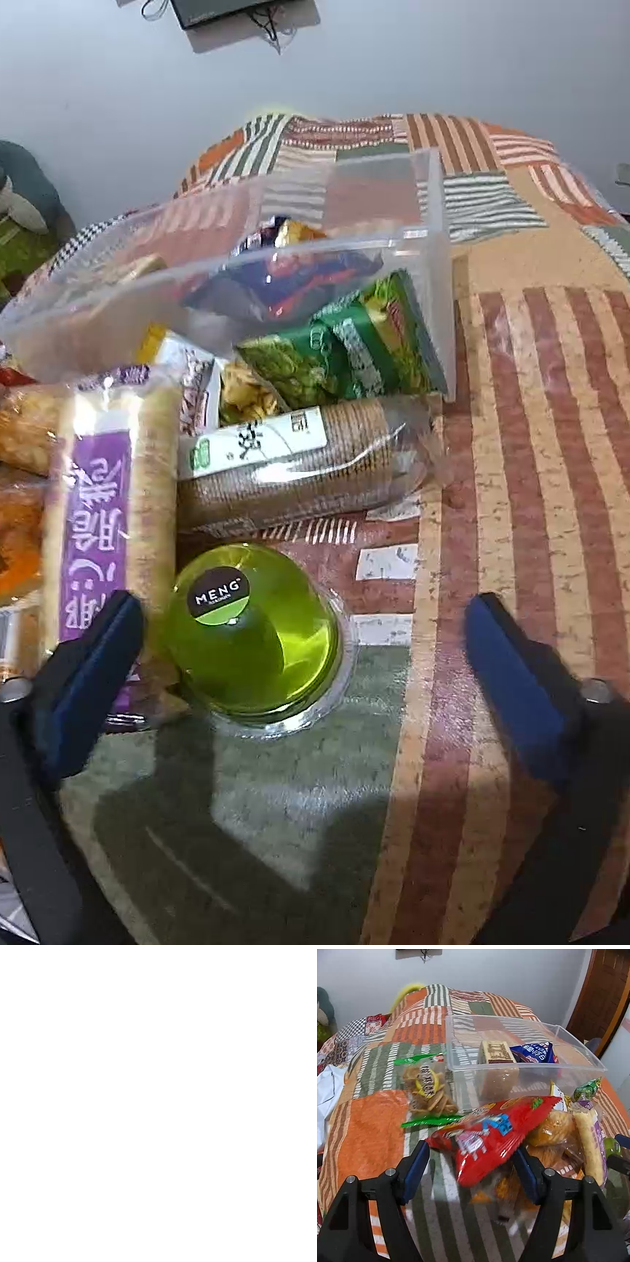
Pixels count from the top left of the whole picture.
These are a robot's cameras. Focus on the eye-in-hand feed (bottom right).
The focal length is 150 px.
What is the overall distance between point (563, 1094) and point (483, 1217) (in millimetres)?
189

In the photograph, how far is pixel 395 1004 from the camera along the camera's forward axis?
3.388ft

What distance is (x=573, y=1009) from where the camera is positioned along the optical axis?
1.45m

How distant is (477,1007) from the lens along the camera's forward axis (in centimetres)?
52.1

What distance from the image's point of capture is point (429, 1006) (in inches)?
16.73

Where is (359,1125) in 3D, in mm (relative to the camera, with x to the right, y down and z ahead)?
(-167, 29, 169)

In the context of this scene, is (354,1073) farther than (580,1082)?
Yes

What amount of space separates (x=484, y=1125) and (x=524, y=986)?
6.116 feet

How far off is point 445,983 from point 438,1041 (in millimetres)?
1253

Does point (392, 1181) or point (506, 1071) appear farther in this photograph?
point (506, 1071)

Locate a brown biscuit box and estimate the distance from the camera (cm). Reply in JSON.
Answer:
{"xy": [495, 1052], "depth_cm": 18.0}

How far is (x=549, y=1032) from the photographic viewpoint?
0.27m

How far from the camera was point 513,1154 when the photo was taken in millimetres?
102

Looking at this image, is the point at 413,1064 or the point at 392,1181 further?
the point at 413,1064

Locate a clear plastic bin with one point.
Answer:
[521,1066]

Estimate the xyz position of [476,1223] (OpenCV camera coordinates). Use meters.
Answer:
(0.003, 0.111, 0.106)

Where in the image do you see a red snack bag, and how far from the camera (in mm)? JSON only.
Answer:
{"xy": [490, 1139], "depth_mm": 82}

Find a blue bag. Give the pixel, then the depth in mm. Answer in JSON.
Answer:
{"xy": [535, 1052], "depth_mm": 215}

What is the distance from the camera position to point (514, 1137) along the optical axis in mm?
83

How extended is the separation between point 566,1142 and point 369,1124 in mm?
251

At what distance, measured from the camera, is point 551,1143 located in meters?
0.12
